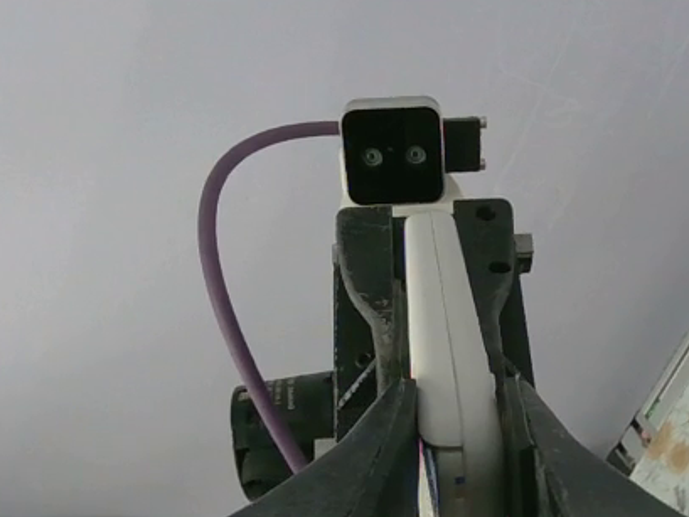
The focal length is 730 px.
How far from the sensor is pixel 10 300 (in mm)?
674

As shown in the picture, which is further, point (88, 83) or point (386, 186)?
point (88, 83)

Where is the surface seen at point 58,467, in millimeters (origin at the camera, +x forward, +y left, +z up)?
(736, 270, -201)

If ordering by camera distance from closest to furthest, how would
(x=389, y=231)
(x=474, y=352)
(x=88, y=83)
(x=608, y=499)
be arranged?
(x=608, y=499)
(x=474, y=352)
(x=389, y=231)
(x=88, y=83)

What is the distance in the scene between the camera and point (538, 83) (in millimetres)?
618

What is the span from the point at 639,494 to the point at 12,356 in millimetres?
695

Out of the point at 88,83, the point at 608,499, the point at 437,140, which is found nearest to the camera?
the point at 608,499

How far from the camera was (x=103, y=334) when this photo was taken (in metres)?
0.688

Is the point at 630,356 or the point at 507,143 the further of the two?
the point at 630,356

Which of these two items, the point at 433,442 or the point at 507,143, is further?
the point at 507,143

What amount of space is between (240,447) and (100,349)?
400 mm

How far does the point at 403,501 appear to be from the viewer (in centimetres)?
12.0

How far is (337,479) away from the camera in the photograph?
0.092 metres

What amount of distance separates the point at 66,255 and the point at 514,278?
495 millimetres

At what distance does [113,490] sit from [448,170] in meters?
0.579

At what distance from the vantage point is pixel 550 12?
1.962ft

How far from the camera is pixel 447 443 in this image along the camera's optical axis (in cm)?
13.4

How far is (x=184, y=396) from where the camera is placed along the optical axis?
71.3 cm

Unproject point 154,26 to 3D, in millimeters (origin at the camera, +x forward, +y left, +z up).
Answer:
(596, 141, 176)

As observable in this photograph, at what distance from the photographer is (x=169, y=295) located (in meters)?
0.676

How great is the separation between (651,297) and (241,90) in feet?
1.410

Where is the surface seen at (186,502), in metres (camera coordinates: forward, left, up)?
(0.755, 0.157, -0.247)

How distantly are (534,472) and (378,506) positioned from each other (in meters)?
0.023
